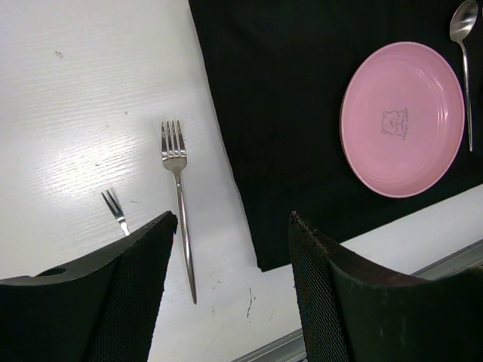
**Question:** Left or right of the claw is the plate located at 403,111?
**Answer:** That's right.

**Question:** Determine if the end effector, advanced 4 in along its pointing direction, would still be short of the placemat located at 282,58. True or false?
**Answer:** true

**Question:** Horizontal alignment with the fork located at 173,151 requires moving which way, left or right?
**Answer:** Easy: left.

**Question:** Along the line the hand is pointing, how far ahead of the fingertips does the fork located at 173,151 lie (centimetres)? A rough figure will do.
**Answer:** The fork located at 173,151: 16 cm.

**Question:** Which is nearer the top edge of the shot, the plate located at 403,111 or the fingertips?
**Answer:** The plate located at 403,111 is nearer the top of the shot than the fingertips.

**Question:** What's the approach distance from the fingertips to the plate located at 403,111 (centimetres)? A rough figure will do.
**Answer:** The plate located at 403,111: 25 cm.

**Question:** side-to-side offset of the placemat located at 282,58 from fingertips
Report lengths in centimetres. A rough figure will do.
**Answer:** Should be 5 cm right.

